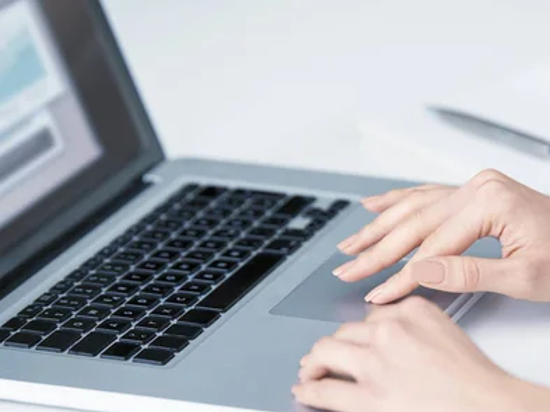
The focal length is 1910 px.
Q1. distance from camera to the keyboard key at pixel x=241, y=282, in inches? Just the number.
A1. 43.2

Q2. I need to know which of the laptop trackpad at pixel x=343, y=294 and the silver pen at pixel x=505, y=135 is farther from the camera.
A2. silver pen

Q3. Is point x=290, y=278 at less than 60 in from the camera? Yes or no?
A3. Yes

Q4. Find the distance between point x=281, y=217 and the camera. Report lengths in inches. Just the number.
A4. 46.4

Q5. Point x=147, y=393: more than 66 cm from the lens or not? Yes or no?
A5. Yes

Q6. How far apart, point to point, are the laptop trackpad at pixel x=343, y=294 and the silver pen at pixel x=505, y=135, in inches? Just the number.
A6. 11.0

